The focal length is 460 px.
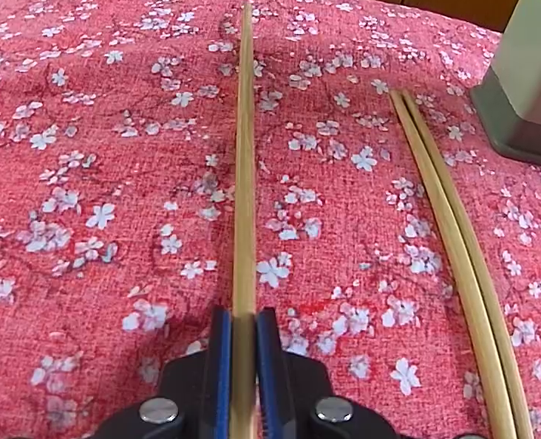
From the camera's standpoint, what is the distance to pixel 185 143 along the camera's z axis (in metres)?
0.174

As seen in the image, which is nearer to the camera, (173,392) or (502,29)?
(173,392)

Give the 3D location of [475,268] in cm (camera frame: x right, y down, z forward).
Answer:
(7.7, 1.8, 15.7)

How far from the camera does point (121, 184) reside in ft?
0.515

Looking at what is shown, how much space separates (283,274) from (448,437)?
7.5 centimetres

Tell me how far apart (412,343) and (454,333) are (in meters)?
0.018

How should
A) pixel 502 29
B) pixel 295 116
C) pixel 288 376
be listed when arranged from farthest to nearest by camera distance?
1. pixel 502 29
2. pixel 295 116
3. pixel 288 376

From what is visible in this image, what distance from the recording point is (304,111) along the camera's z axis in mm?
200

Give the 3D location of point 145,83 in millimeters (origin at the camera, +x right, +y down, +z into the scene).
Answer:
(-56, -62, 194)

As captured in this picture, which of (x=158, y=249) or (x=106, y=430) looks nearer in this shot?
(x=106, y=430)

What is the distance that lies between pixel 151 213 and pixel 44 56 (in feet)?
0.385

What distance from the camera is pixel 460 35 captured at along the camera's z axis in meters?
0.286

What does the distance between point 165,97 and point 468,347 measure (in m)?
0.157

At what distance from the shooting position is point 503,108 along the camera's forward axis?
0.208 m

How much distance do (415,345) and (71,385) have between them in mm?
104

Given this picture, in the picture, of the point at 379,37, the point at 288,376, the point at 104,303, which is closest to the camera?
the point at 288,376

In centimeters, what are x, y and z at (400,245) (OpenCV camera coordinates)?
(4.7, 0.9, 16.0)

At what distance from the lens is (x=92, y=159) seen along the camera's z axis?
0.527ft

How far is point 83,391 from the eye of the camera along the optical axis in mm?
110

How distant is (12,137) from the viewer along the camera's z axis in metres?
0.163

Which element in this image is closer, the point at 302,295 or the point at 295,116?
the point at 302,295

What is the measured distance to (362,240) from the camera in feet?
0.521

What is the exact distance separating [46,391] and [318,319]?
8.3 cm
